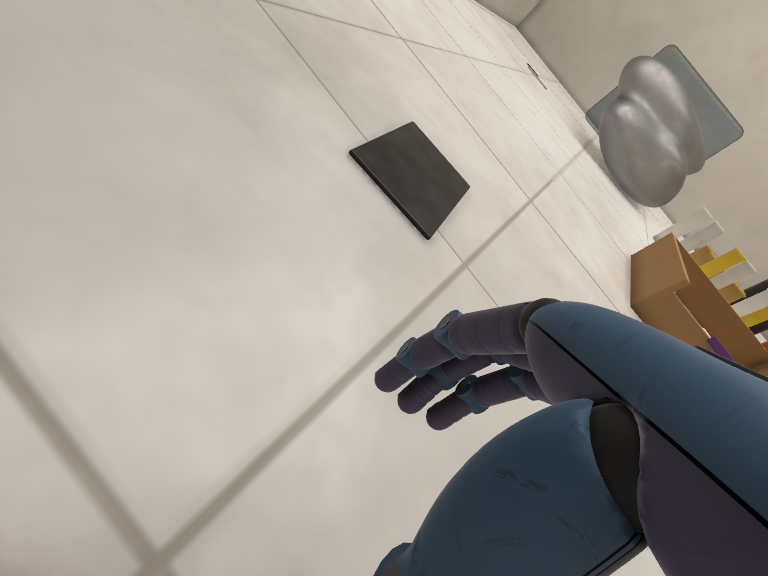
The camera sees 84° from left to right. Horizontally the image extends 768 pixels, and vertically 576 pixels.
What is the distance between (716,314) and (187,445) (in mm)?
1684

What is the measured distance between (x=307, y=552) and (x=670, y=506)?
0.865 feet

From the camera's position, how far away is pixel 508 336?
14.1 cm

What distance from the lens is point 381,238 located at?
517 mm

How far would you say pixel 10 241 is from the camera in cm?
25.4

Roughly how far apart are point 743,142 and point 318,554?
12.551 ft

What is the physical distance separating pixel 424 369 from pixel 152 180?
27.6 centimetres

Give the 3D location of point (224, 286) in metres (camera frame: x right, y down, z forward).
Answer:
(-0.124, -0.001, 0.335)

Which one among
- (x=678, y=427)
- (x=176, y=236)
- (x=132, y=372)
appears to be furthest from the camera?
(x=176, y=236)

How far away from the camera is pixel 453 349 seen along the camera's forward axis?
0.183 meters

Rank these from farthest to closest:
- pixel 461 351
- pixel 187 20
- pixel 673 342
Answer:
1. pixel 187 20
2. pixel 461 351
3. pixel 673 342

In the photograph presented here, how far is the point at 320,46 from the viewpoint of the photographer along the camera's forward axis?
0.697 metres

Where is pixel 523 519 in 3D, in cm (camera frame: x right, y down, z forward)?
(2.5, 4.1, 7.6)

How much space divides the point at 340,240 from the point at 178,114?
19.3 centimetres

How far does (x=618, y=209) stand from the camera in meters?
1.868

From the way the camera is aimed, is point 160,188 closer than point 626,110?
Yes

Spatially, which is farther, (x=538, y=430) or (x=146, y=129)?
(x=146, y=129)

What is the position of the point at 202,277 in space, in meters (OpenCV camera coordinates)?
(-0.138, -0.008, 0.326)

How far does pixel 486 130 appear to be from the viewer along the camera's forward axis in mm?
1106

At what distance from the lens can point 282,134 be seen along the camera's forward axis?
0.495 metres

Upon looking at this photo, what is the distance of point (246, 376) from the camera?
1.007ft

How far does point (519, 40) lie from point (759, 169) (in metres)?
1.866
